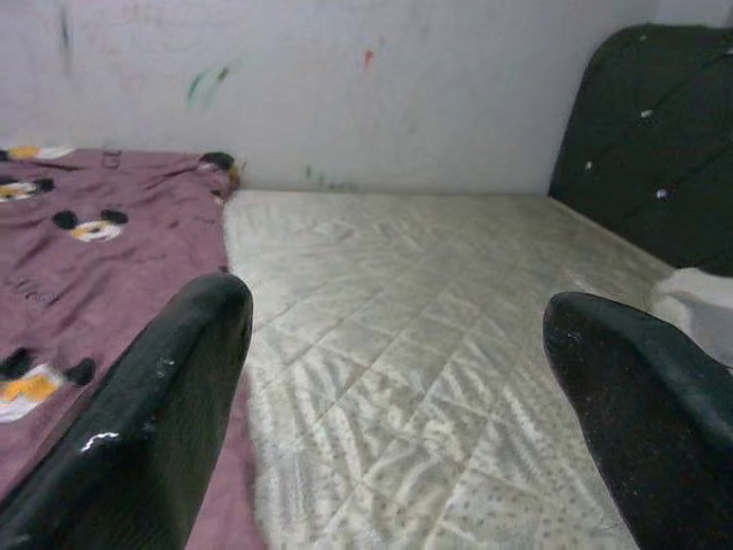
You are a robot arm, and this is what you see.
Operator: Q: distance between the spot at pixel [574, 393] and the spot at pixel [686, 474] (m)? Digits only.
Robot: 0.030
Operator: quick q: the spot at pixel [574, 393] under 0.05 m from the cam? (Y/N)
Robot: N
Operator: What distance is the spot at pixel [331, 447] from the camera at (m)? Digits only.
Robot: 0.547
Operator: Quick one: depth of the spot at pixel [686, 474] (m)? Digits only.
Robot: 0.062
